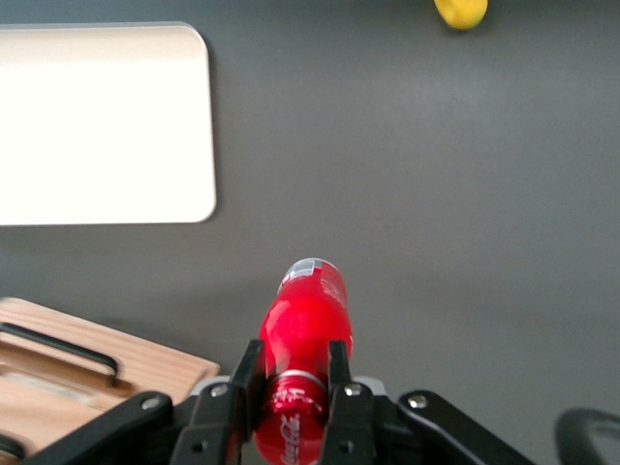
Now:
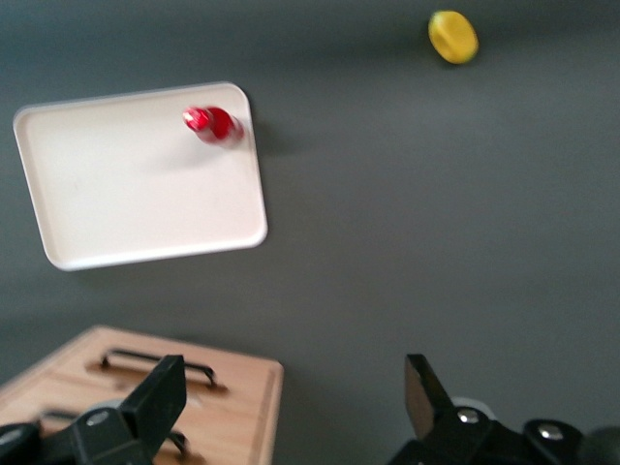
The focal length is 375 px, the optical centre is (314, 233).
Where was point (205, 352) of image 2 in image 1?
[130, 340]
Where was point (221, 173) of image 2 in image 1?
[168, 132]
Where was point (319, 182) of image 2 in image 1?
[283, 155]
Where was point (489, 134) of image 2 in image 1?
[492, 119]
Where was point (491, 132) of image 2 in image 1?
[494, 117]
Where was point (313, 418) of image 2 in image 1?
hidden
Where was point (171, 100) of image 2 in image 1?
[118, 38]
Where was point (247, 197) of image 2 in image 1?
[197, 163]
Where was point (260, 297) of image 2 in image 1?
[202, 284]
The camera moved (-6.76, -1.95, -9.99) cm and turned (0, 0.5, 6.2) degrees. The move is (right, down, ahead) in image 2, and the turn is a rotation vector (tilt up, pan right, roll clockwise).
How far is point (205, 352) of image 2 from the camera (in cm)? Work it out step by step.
In image 1: (130, 340)
Lens distortion: small
With the camera's turn undone = (130, 340) rotated by (0, -0.5, -6.2) degrees = (139, 360)
Shift in x = 139 - 205 = -66 px
Pixels from centre = 139 - 314 = -175 px
Depth = (focal length * move right - pixels from centre * move ahead) / shift = (375 * (-6.76) - (-175) * (-9.99)) / (-66) = (-2535 - 1748.25) / (-66) = -4283.25 / (-66) = 64.9 cm
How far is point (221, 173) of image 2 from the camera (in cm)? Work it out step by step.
In image 1: (168, 132)
Lens distortion: small
With the camera's turn undone = (168, 132) rotated by (0, -0.5, -6.2) degrees = (154, 148)
Shift in x = 154 - 221 = -67 px
Pixels from centre = 154 - 314 = -160 px
Depth = (focal length * move right - pixels from centre * move ahead) / shift = (375 * (-6.76) - (-160) * (-9.99)) / (-67) = (-2535 - 1598.4) / (-67) = -4133.4 / (-67) = 61.7 cm
